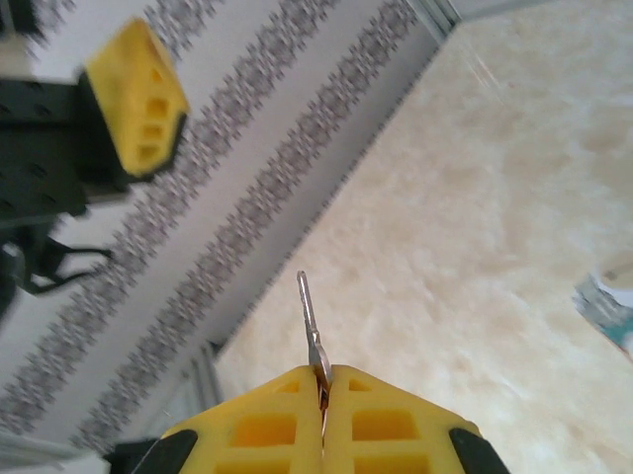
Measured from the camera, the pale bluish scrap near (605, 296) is 21 centimeters away.
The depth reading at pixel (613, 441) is 24 centimeters.
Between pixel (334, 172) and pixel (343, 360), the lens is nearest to pixel (343, 360).
